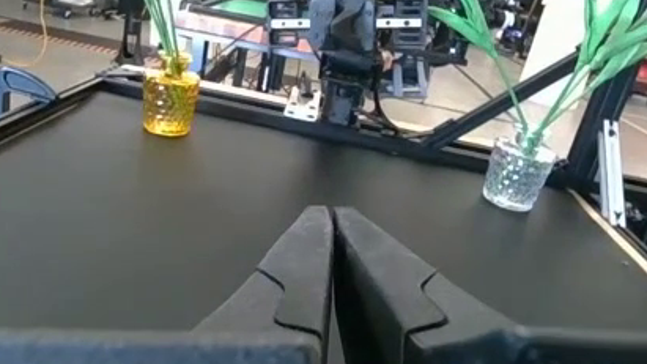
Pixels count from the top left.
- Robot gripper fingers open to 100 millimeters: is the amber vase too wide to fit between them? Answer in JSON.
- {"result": false}
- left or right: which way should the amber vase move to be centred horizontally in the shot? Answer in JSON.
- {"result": "right"}
